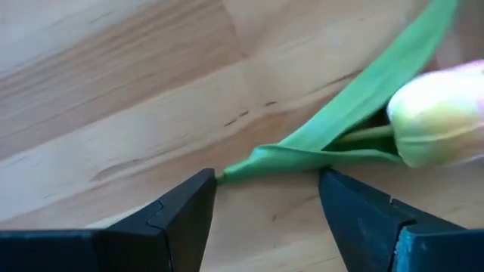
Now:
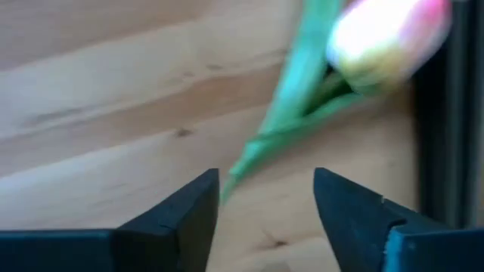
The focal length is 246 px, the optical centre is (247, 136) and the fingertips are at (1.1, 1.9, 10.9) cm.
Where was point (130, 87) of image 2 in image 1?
[187, 132]
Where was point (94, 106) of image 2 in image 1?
[154, 154]
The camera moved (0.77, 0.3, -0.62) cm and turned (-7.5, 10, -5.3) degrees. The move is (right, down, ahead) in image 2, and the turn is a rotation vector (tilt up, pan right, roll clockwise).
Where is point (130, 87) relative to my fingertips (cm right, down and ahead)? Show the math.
In image 1: (187, 132)
Lens distortion: small, but there's too little parallax to triangulate reliably
Estimated depth ≈ 11.3 cm
Right of the camera = (x - centre x) * depth / focal length = (130 - 247) * 11.3 / 246 = -5.4 cm
Down from the camera = (y - centre y) * depth / focal length = (87 - 136) * 11.3 / 246 = -2.3 cm
Offset = (right, down, depth) - fingertips = (-5.4, -2.3, 11.3) - (1.1, 1.9, 10.9) = (-6.5, -4.2, 0.4) cm
If I closed now, would that point be between the fingertips? no
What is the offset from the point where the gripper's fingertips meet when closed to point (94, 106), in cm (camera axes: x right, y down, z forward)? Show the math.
In image 1: (154, 154)
Lens distortion: small
Corrected for the turn = (154, 154) rotated by (7.5, -10, 5.3) degrees = (101, 110)
Parallax in x = 101 - 94 = 7 px, too small to triangulate
Estimated depth ≈ 11.4 cm
Right of the camera = (x - centre x) * depth / focal length = (94 - 247) * 11.4 / 246 = -7.1 cm
Down from the camera = (y - centre y) * depth / focal length = (106 - 136) * 11.4 / 246 = -1.4 cm
Offset = (right, down, depth) - fingertips = (-7.1, -1.4, 11.4) - (1.1, 1.9, 10.9) = (-8.2, -3.3, 0.5) cm
If I closed now, would that point be between the fingertips? no
